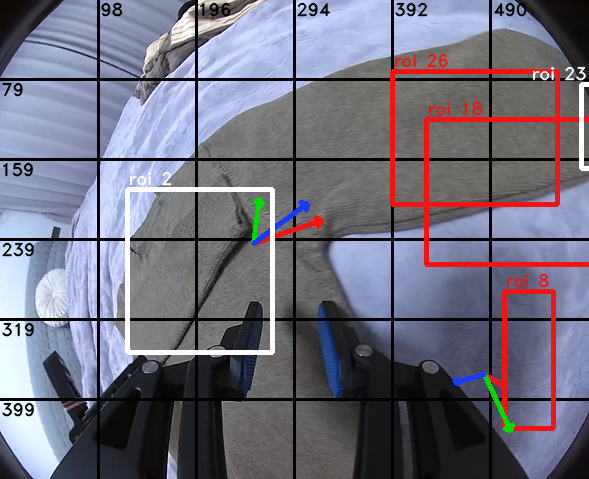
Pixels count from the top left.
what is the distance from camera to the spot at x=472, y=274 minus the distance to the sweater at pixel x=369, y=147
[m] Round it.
-0.04

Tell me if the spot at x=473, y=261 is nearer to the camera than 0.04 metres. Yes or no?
no

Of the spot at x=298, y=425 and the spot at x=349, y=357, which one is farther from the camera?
spot at x=298, y=425

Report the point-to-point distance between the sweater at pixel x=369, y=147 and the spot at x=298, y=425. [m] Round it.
0.19

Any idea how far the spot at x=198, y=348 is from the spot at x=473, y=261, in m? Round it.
0.22

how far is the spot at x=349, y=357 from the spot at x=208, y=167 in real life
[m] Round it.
0.20

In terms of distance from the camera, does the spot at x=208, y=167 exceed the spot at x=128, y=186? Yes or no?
no

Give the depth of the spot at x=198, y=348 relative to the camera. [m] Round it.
0.19

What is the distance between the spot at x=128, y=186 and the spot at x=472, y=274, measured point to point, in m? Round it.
0.52

